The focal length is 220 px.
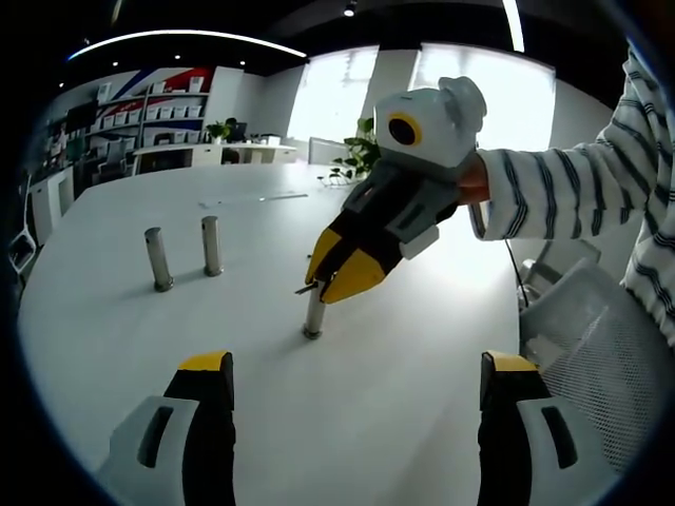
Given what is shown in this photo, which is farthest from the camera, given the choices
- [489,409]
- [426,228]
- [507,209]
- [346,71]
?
[346,71]

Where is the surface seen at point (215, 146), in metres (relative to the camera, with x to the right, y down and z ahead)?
(-1.702, -1.392, 2.127)

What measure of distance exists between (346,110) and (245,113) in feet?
9.87

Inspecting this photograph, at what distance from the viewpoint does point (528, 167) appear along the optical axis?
163 mm

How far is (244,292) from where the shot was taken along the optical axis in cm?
21.3

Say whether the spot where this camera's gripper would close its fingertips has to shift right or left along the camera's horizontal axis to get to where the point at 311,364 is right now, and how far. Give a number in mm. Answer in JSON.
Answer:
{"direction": "left", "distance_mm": 37}

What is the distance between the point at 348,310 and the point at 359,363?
67mm

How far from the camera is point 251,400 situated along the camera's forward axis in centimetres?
12.0

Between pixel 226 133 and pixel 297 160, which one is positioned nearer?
pixel 226 133

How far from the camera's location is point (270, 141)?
330.8 cm

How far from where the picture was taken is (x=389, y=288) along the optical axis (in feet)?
0.94

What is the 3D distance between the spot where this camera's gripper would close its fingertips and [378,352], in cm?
8.0

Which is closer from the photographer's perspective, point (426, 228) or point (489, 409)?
point (489, 409)

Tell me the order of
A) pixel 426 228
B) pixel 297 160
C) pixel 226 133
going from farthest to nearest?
pixel 297 160 → pixel 226 133 → pixel 426 228

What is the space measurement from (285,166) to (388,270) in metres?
1.07

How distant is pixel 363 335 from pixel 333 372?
5.3 centimetres

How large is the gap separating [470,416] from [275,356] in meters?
0.17

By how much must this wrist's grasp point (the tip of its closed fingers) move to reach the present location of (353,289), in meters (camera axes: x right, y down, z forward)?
(-0.003, -0.037, 0.036)

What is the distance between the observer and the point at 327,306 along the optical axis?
0.23 meters

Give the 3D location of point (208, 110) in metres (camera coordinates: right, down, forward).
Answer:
(-3.209, -3.285, 3.345)

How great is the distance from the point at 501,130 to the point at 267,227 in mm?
2571

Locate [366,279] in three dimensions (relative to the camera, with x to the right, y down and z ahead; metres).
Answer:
(0.009, 0.015, 0.151)

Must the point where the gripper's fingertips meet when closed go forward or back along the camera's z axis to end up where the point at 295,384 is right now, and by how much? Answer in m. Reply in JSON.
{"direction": "forward", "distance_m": 0.027}

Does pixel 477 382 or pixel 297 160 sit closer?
pixel 477 382

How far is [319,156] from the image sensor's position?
1.61 meters

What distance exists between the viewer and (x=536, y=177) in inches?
6.32

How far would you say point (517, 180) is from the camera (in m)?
0.17
